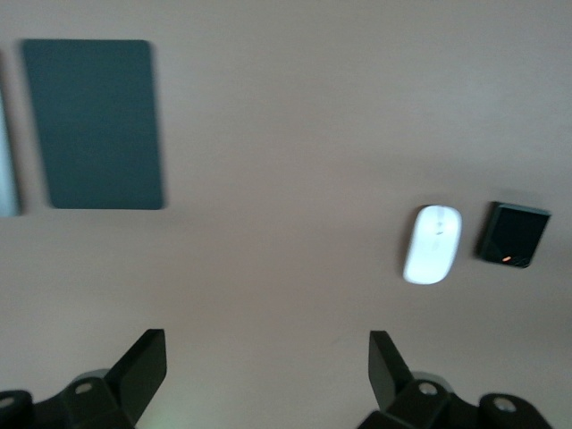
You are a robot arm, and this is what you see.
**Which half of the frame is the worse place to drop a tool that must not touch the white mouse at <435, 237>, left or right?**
right

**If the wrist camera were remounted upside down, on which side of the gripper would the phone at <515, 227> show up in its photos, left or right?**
left

